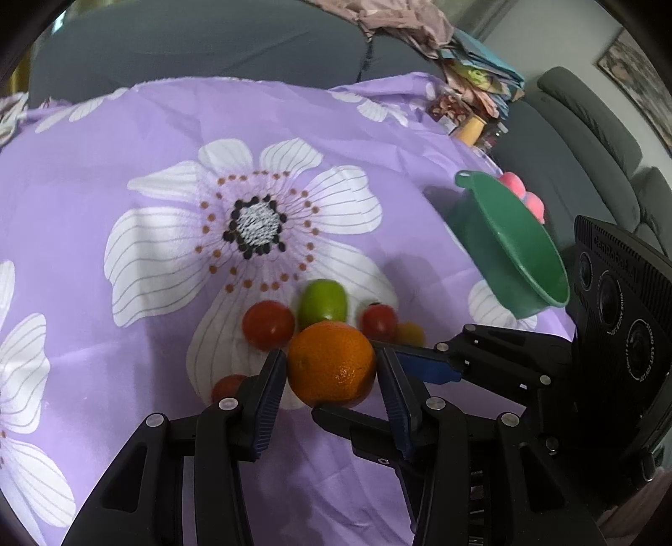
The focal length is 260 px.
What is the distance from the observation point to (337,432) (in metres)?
0.099

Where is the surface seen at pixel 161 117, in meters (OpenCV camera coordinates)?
(-0.200, -0.198, 0.200)

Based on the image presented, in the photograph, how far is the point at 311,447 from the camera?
13.2cm

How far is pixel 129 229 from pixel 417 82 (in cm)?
67.2

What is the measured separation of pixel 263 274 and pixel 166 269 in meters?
0.066

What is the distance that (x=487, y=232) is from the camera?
0.215 m

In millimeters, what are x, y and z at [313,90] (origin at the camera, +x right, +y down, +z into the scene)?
(-42, -386, 396)

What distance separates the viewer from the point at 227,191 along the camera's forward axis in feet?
0.552

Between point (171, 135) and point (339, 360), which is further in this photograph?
point (171, 135)

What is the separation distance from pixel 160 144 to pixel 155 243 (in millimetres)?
136

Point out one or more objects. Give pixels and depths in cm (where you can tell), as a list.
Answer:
- orange (332,366): 10.7 cm
- green fruit (324,305): 15.6 cm
- grey sofa (210,42)
- small yellow fruit (412,334): 18.1 cm
- purple floral cloth (126,147)
- green bowl (513,244)

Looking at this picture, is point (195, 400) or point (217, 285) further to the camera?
point (217, 285)

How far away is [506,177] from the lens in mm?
527

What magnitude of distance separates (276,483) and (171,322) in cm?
10.7

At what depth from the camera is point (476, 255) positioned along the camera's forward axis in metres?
0.236

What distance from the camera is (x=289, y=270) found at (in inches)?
7.20

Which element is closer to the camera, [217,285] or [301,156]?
[217,285]

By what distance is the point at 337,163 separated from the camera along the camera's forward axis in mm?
235
